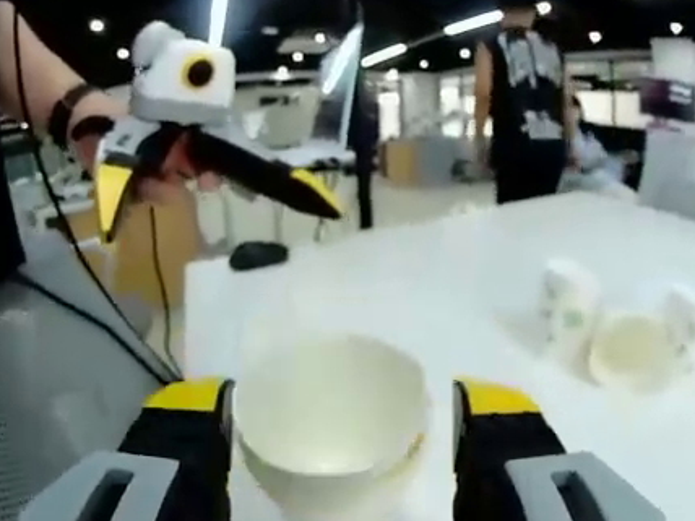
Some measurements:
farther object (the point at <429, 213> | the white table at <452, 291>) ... the point at <429, 213>
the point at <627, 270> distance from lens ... 40.8cm
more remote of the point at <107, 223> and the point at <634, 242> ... the point at <634, 242>
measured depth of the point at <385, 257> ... 53.7cm
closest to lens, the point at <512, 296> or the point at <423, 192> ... the point at <512, 296>
